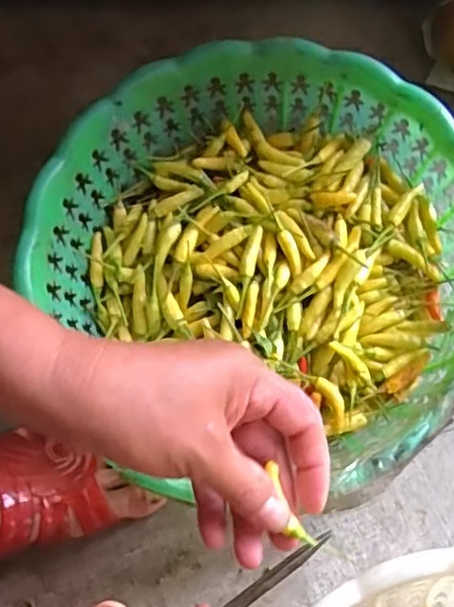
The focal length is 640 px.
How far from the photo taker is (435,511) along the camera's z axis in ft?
1.620

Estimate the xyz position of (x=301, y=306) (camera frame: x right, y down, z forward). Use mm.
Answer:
(57, 3, 488)

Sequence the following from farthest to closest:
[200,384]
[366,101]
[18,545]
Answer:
[366,101]
[18,545]
[200,384]

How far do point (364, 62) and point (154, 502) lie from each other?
369mm

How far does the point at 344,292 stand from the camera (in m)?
0.482

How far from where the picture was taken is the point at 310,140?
53.3 centimetres

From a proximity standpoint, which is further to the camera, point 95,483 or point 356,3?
point 356,3

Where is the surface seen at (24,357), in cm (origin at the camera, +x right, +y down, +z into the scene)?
(-7.9, 2.2, 26.1)

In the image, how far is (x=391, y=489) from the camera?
19.74 inches

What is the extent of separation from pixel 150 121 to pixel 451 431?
0.350m

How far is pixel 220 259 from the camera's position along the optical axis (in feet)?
1.655

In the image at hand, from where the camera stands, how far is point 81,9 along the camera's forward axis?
2.187 feet

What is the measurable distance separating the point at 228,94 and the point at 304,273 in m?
0.166

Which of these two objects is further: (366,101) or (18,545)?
(366,101)

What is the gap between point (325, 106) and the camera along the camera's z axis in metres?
0.535

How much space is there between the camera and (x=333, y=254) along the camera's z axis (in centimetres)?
48.7

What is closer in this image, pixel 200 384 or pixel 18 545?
pixel 200 384

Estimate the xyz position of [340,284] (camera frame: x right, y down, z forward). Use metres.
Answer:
(0.086, -0.014, 0.483)

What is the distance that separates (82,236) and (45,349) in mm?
269

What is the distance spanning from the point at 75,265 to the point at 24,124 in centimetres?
19.7

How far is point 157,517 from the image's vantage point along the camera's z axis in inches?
20.02

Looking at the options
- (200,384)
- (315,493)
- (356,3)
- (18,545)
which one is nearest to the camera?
(200,384)

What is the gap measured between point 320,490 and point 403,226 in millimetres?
267
